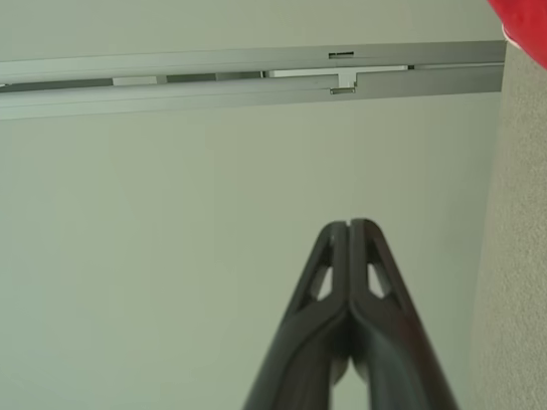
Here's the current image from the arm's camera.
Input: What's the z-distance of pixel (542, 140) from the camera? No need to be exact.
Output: It's about 25 cm away.
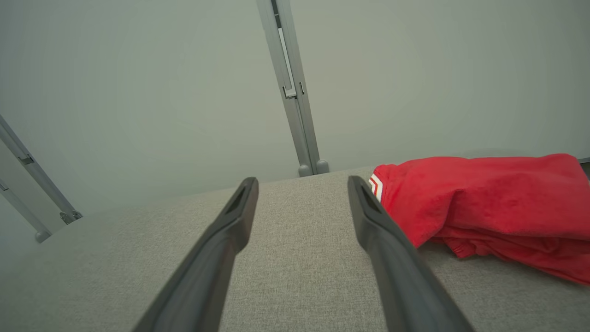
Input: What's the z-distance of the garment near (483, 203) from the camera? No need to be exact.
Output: It's about 19 cm away.
